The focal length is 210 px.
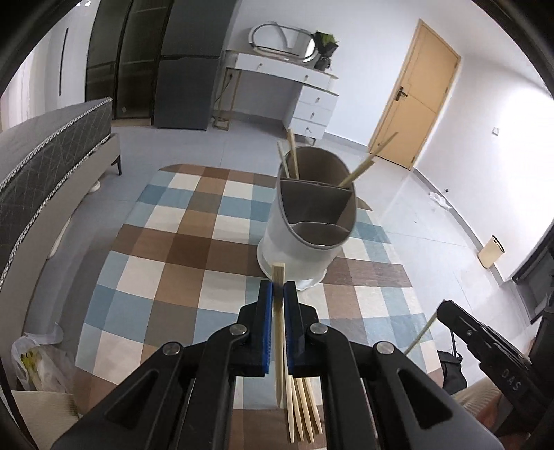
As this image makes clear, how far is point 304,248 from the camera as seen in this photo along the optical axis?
0.24 m

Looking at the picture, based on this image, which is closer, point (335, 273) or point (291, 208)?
point (291, 208)

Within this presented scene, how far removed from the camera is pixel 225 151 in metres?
1.36

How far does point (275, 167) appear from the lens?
1.35 meters

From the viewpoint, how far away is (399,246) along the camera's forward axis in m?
1.12

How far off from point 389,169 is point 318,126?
3.821ft

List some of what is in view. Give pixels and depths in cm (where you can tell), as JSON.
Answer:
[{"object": "grey bed", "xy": [42, 162]}, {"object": "white dresser", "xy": [297, 93], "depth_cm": 153.1}, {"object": "wooden chopstick", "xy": [278, 332]}, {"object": "checked cloth", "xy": [166, 262], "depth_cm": 28.7}, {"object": "wooden door", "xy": [415, 104], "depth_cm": 191.5}, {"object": "white round utensil holder", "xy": [305, 239], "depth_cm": 25.5}]

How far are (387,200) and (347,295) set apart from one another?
4.806 ft

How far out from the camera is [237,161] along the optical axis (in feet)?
4.23

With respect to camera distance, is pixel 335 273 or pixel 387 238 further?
pixel 387 238

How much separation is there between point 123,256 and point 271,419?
305 mm

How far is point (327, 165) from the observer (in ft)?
0.91

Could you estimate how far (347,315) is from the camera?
306 mm

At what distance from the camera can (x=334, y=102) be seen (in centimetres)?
154.1

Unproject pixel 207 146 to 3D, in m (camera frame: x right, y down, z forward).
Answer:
(-0.484, -0.629, 1.355)

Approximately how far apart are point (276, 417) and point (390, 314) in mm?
258

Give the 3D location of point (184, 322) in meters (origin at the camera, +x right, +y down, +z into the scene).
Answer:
(-0.115, 0.109, 0.236)

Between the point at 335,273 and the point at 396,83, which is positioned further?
the point at 396,83
